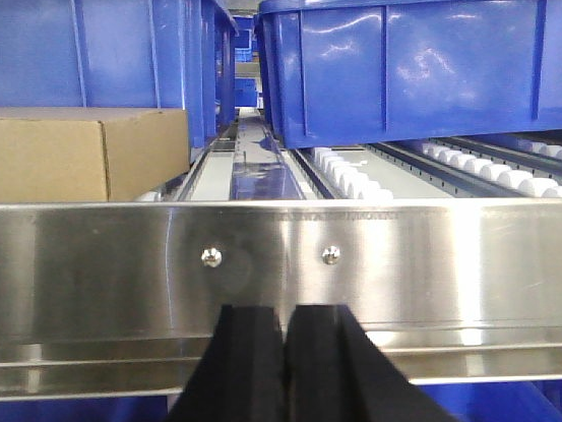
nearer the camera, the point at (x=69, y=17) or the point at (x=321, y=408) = The point at (x=321, y=408).
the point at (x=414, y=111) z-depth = 619 millimeters.
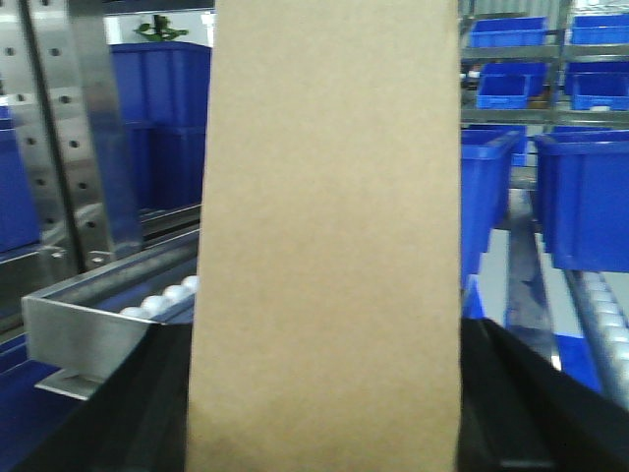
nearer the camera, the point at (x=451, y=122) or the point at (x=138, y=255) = The point at (x=451, y=122).
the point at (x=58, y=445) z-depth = 67 millimeters.
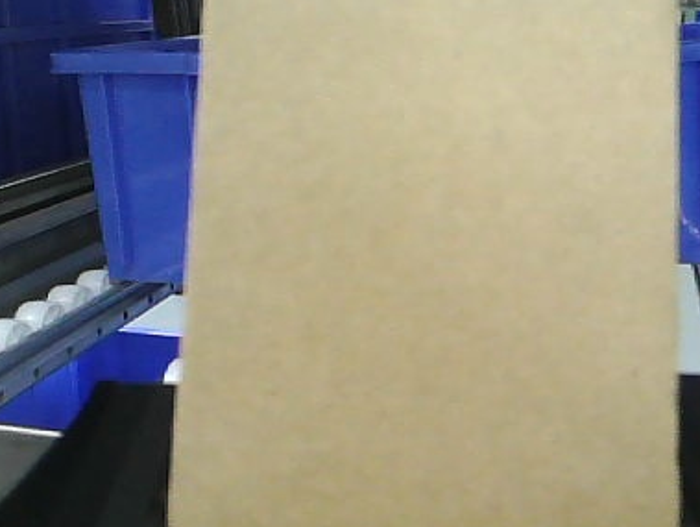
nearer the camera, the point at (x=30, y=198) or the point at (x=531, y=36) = The point at (x=531, y=36).
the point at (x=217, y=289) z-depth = 85 millimeters.
